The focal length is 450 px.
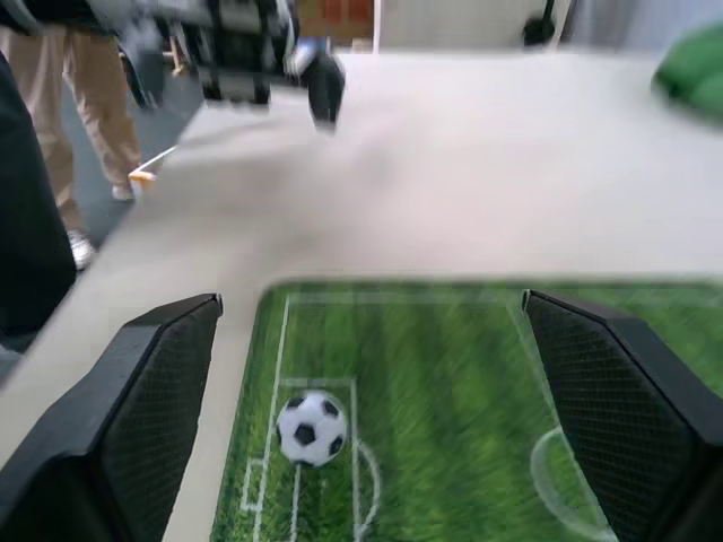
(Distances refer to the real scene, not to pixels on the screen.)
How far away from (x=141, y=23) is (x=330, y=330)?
193 mm

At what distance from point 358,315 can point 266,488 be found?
0.089 metres

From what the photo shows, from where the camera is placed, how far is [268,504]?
148 millimetres

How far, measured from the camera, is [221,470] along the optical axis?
0.157m

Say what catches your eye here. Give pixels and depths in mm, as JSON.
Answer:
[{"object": "ball", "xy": [311, 427], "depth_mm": 159}]

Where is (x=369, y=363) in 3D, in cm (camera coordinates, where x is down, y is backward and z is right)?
(4.0, -19.3, 0.6)

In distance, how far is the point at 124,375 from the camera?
64 mm

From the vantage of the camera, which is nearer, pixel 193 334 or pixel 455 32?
pixel 193 334

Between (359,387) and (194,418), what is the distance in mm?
104

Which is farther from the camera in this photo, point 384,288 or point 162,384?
point 384,288

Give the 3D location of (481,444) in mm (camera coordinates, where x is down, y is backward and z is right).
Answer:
(63, -162, 46)

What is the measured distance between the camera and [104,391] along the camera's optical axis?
0.203ft

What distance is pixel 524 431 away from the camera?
16.5 cm

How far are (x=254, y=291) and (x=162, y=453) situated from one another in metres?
0.163

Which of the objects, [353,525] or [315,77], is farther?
[315,77]

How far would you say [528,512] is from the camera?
0.143m

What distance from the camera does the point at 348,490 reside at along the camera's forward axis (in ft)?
0.495

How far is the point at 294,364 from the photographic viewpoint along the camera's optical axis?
19.4 centimetres
